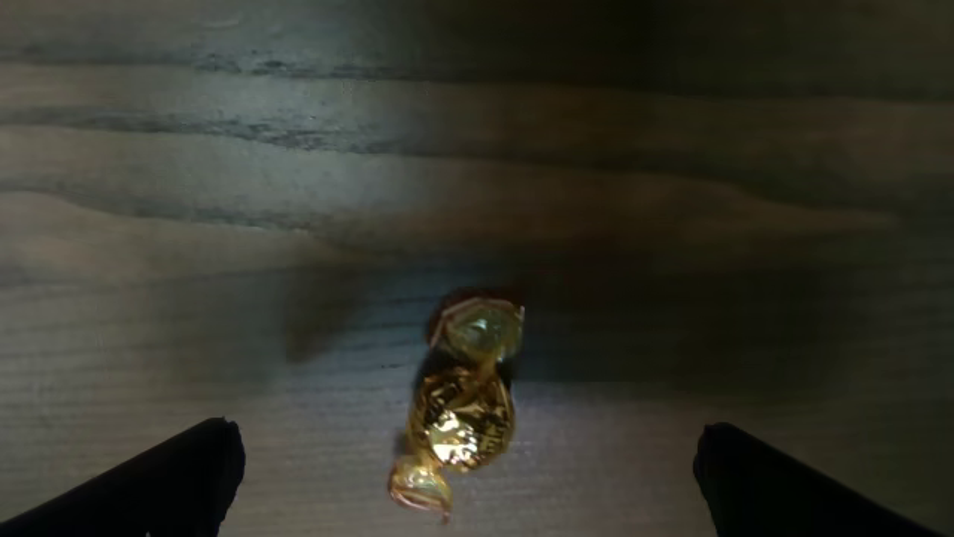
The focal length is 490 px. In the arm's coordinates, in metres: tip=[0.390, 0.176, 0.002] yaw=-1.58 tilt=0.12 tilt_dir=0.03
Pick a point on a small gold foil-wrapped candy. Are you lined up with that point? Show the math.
Small gold foil-wrapped candy: pixel (464, 410)
Spot straight below the gripper: (476, 416)
Offset right in the picture ≈ -0.003 m
Offset up in the picture ≈ 0.001 m
Picture right, in the arm's axes = (cos(yaw), sin(yaw)) = (cos(-1.58), sin(-1.58)) = (-0.009, -1.000)
Picture up, in the arm's axes = (-sin(yaw), cos(yaw)) = (1.000, -0.009)
Move = offset right * picture right + offset up * picture up = -0.003 * (-0.009, -1.000) + 0.001 * (1.000, -0.009) = (0.001, 0.003) m
New position = tip + move = (0.390, 0.176) + (0.001, 0.003) = (0.391, 0.179) m
Length of the move = sqrt(0.001^2 + 0.003^2) = 0.003 m
Lined up (within 0.02 m)? 0.003 < 0.02, so yes
